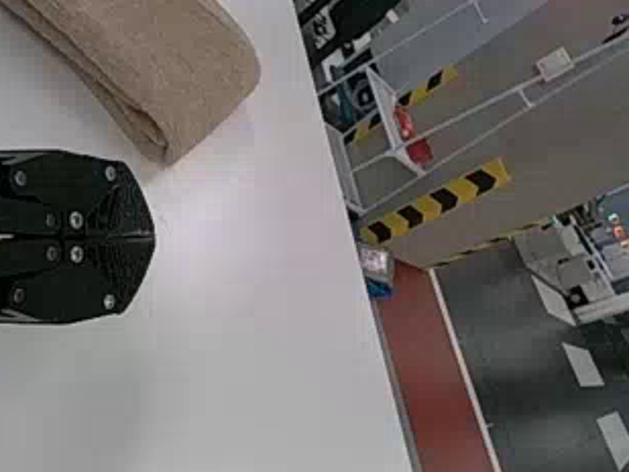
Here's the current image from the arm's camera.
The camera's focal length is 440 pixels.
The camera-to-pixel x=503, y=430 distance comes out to 3.00 m.
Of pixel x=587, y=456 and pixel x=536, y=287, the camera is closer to pixel x=587, y=456.
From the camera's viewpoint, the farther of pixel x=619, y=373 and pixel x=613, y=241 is pixel x=613, y=241.
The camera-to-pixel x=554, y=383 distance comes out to 4.59 m.
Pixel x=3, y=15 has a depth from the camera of 0.26 m.
